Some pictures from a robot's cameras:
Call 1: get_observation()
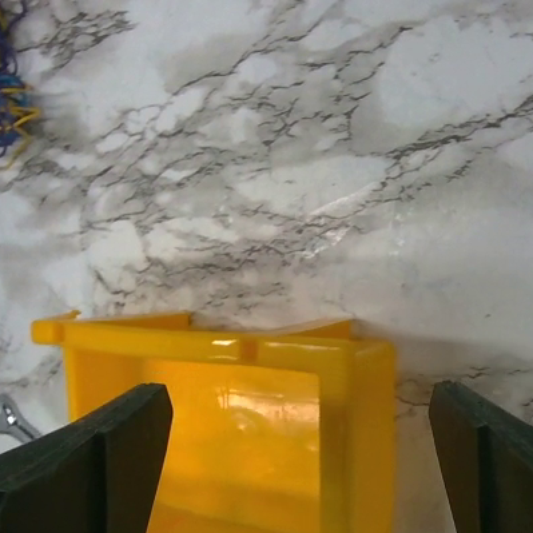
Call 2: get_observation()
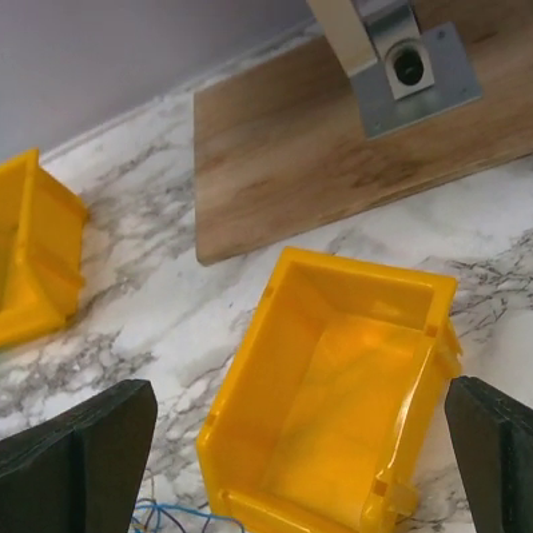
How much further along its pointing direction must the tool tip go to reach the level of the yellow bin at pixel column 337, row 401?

That'd be 0.119 metres.

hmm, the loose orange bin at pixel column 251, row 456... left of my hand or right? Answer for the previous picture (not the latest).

Left, I think.

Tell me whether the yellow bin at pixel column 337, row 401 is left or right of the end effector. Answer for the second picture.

From what I can see, right.

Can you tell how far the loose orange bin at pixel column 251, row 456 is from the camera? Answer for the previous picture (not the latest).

0.267 metres or so.

